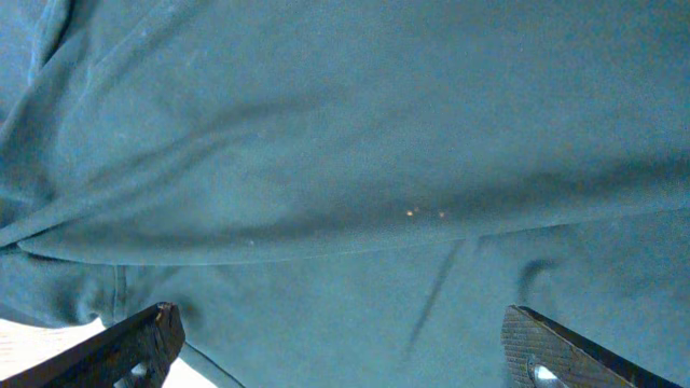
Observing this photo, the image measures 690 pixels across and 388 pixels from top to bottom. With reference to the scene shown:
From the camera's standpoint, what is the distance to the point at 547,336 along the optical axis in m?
0.08

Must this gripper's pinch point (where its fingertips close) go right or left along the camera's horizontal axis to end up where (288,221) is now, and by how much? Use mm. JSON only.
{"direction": "left", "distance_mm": 36}

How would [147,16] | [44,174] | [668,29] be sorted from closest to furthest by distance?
1. [668,29]
2. [147,16]
3. [44,174]

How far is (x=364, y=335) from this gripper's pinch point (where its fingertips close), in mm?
162

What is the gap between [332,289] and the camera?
0.793 ft

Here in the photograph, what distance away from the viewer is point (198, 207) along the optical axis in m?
0.25

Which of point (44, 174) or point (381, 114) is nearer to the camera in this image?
point (381, 114)

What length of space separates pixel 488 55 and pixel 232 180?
0.18 m

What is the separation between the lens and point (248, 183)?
24.1 centimetres

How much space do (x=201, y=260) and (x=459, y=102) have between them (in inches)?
8.19

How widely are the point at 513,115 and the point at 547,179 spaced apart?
0.04 metres

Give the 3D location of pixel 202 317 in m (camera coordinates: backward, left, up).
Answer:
(-0.263, 0.105, -0.094)

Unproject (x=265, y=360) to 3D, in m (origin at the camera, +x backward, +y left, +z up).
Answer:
(-0.258, 0.056, -0.125)

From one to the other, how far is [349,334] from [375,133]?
0.14 meters

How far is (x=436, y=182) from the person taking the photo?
22.0 cm

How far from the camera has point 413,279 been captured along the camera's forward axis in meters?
0.23

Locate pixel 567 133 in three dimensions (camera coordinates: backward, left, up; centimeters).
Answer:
(-20.3, -13.2, 3.5)

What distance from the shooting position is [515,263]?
21.8 cm

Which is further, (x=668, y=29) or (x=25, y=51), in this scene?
(x=25, y=51)

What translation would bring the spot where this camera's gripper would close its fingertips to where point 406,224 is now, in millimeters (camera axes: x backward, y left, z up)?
(-132, -42, 14)

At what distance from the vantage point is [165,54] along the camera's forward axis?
0.784ft

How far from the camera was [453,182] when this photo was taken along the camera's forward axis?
8.59 inches

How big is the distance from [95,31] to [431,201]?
26.2cm

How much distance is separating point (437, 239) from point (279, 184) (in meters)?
0.11

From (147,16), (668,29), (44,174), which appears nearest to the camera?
(668,29)

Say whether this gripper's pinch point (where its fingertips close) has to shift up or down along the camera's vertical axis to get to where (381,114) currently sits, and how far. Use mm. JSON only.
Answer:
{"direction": "up", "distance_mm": 84}

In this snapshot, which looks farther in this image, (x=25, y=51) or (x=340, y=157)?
(x=25, y=51)
